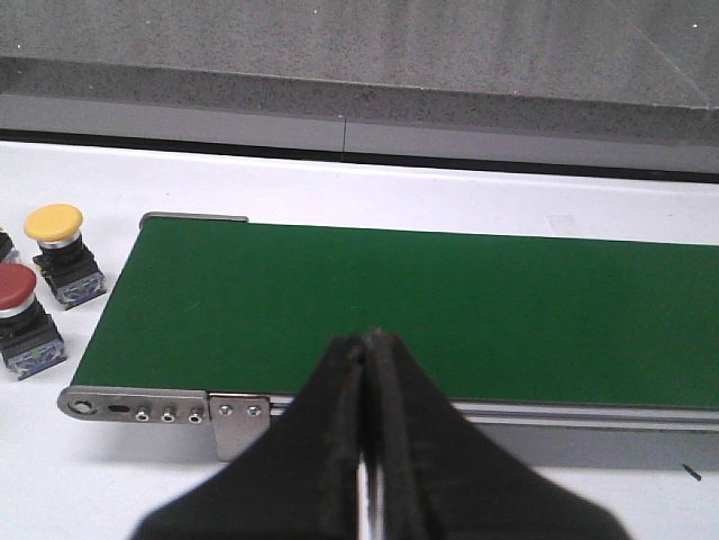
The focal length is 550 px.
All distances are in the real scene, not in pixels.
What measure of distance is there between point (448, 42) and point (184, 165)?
1.094 ft

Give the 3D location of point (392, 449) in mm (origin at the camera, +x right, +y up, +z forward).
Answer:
(5, -29, 78)

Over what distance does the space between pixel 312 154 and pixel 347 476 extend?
56.1cm

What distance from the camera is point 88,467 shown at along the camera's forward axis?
1.118 ft

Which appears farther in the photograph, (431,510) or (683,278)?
(683,278)

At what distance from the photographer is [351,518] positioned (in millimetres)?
69

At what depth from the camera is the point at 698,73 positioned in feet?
2.077

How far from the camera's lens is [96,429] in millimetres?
359

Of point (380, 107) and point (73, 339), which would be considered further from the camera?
point (380, 107)

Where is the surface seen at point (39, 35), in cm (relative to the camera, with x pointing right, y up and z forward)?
(-33.1, 21.6, 57.4)

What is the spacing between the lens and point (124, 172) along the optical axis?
0.568 meters

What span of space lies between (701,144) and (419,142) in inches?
11.83

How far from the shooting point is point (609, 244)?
1.416ft

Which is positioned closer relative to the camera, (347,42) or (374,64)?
(374,64)

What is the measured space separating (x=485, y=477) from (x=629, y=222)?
56.8cm

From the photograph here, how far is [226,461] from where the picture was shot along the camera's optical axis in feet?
1.143

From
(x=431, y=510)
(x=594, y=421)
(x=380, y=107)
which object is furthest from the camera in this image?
(x=380, y=107)

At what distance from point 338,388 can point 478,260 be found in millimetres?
327

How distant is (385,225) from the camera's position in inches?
21.18

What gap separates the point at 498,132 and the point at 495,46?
125mm

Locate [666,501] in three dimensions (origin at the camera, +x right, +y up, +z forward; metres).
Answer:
(0.194, -0.162, 0.352)

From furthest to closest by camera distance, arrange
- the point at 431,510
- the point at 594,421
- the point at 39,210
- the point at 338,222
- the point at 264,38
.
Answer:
the point at 264,38
the point at 338,222
the point at 39,210
the point at 594,421
the point at 431,510

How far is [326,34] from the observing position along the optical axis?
638 mm
